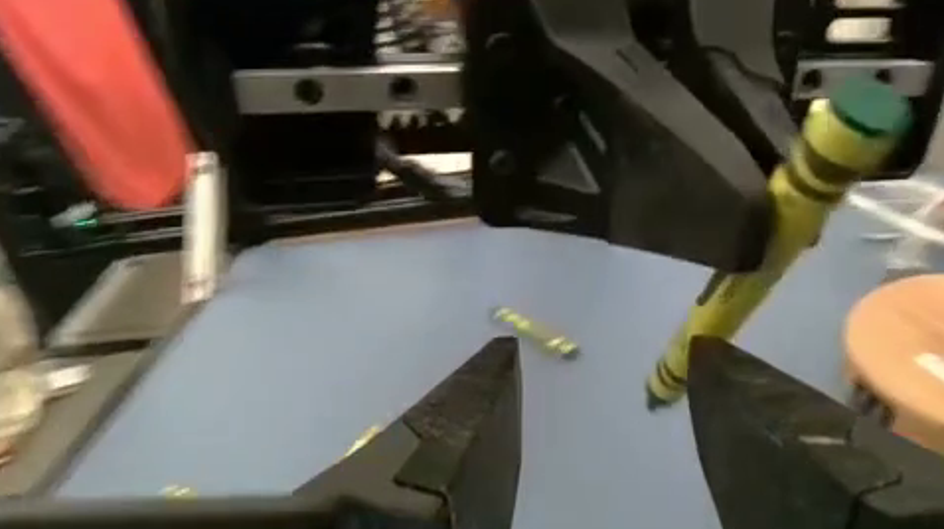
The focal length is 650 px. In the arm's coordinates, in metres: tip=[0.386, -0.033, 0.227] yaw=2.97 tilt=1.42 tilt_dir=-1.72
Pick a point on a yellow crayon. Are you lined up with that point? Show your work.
Yellow crayon: pixel (775, 255)
Spot straight below the gripper: below the image
Gap right in the image ~ 0.025 m
Gap up in the image ~ -0.008 m (measured parallel to the ground, though from here the point appears above the landing spot)
Image right, in the arm's axes = (cos(yaw), sin(yaw)) = (cos(2.97), sin(2.97)) = (-0.985, 0.171)
Image up, in the arm's axes = (-sin(yaw), cos(yaw)) = (-0.171, -0.985)
Move = gap right * image right + gap up * image up = 0.025 * (-0.985, 0.171) + (-0.008) * (-0.171, -0.985) = (-0.023, 0.012) m
Goal = tip + move = (0.386, -0.033) + (-0.023, 0.012) = (0.363, -0.021) m
Distance to move = sqrt((-0.023)**2 + 0.012**2) = 0.026 m
Lined up (within 0.02 m)? 0.026 >= 0.02, so no
